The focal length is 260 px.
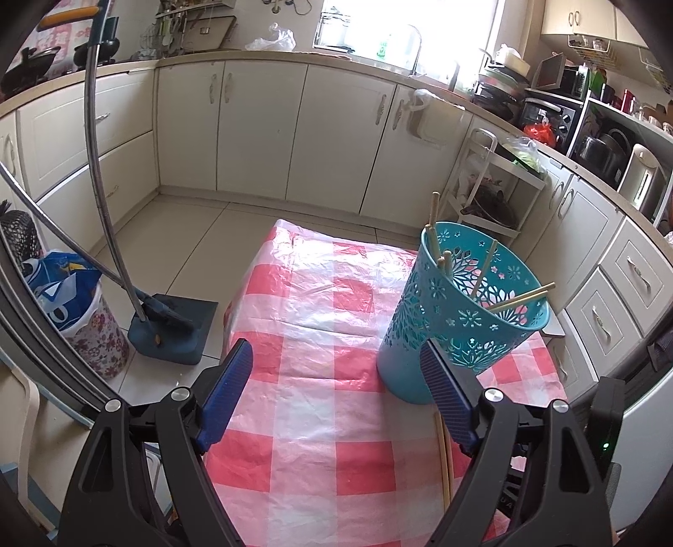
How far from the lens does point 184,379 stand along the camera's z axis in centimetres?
57.7

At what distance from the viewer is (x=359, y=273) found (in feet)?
1.250

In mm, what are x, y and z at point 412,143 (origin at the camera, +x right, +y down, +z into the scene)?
(341, -569, 995)

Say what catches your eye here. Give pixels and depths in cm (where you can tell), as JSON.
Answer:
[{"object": "teal cut-out basket", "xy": [445, 319], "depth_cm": 16.8}, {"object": "red-and-white checked tablecloth", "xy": [319, 303], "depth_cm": 32.2}, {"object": "floral bin", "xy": [84, 319]}, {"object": "wire rack", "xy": [496, 189]}]

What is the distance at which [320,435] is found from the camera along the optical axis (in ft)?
0.667

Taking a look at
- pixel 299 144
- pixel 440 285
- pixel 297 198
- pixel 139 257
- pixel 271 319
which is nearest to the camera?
pixel 440 285

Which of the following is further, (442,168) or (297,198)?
(297,198)

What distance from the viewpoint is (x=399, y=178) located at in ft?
3.666

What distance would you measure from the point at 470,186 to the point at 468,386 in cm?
109.1

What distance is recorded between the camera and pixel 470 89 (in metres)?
1.178

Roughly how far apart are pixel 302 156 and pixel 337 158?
0.513 feet

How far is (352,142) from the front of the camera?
101.7cm

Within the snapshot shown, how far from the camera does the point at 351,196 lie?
119.9 cm

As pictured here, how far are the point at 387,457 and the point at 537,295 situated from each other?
203mm

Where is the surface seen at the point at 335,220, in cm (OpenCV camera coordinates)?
(0.3, -27.2, 130.5)

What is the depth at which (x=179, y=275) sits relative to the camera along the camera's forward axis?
0.841 meters

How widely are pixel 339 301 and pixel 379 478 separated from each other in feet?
0.720

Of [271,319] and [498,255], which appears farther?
[271,319]
